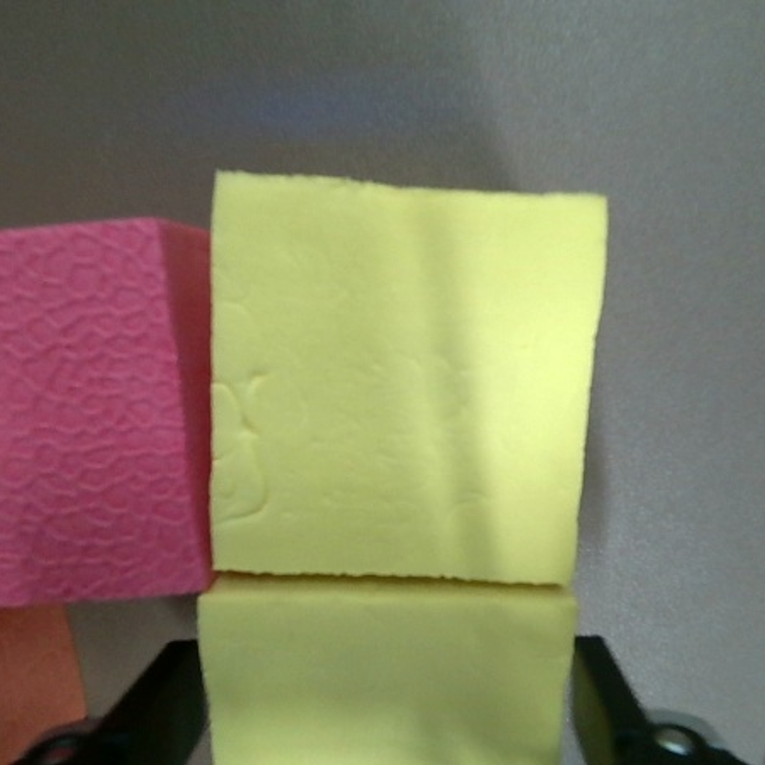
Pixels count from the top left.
If the red cube at (38, 407) tows the yellow cube at (387, 711) behind it, which way is the pair heading in the image, right or left?
a: right
b: left
Answer: b
If I put my fingers on the right side of the yellow cube at (387, 711), from the camera's view, are they between the yellow cube at (387, 711) and the red cube at (38, 407)?
a: yes
b: no
Answer: b
A curtain is raised over the photo from its bottom edge. Which of the yellow cube at (387, 711) or the red cube at (38, 407) gets covered first?
a: the yellow cube
b: the red cube
Answer: a
